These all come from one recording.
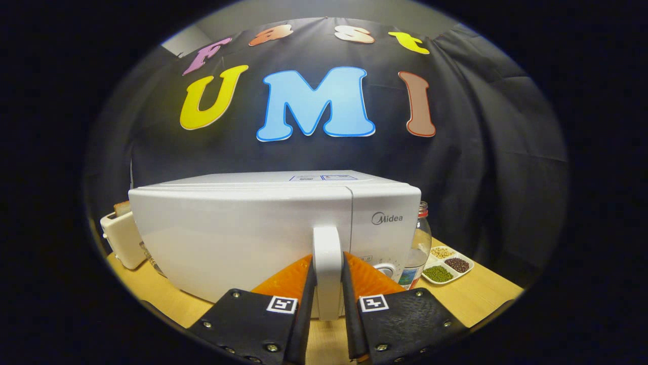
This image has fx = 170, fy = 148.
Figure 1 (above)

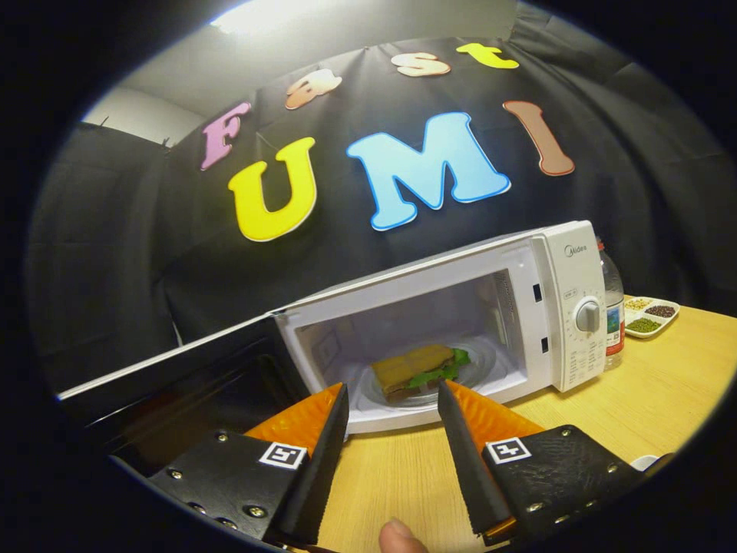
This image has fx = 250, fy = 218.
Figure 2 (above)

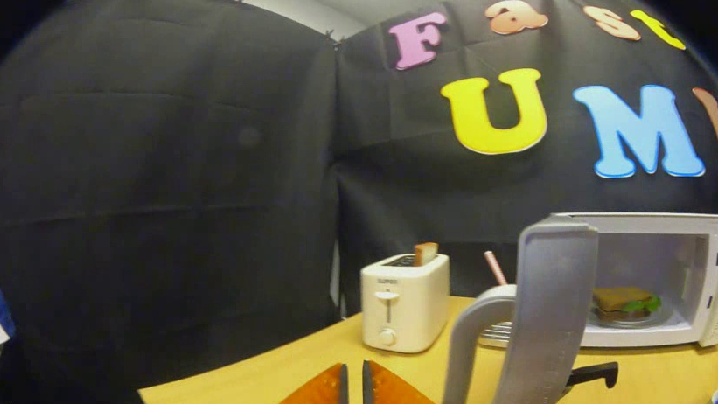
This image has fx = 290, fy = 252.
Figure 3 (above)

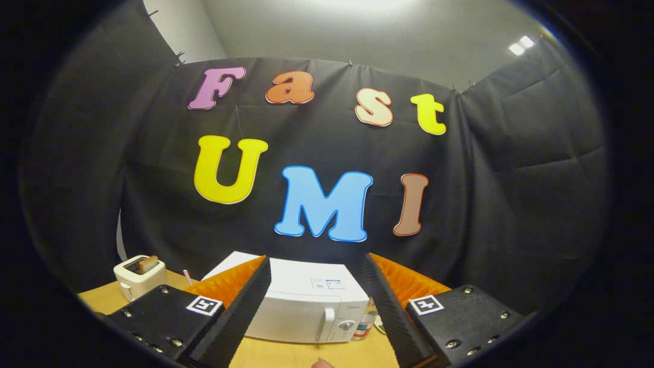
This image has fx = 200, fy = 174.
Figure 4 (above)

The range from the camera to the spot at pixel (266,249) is 68.2 centimeters.
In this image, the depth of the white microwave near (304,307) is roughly 36.5 centimeters.
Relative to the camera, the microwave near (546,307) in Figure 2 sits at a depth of 23.0 centimeters.
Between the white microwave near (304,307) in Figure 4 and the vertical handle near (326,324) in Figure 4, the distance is 7.9 centimeters.
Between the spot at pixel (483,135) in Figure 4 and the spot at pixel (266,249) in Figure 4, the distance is 118.4 centimeters.
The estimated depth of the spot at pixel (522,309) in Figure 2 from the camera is 23.9 centimeters.
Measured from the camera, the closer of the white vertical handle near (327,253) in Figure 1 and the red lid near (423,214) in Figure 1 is the white vertical handle.
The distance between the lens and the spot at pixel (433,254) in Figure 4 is 74.9 centimeters.
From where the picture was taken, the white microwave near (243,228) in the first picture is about 13.4 centimeters away.
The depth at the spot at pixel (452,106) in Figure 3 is 80.4 centimeters.
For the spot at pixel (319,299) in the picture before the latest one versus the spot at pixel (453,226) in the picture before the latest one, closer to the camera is the spot at pixel (453,226) in the picture before the latest one.
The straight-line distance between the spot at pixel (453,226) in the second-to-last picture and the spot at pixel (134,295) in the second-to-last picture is 87.5 centimeters.
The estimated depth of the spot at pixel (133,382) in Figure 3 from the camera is 41.4 centimeters.
